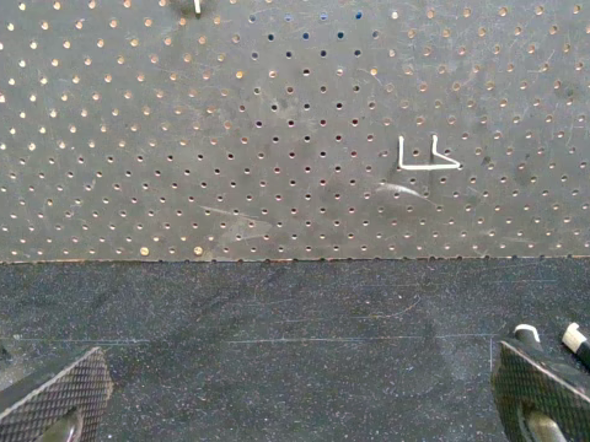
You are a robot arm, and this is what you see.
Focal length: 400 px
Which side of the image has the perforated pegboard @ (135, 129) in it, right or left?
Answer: Left
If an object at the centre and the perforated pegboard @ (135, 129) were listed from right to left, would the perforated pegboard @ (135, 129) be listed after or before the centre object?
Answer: After
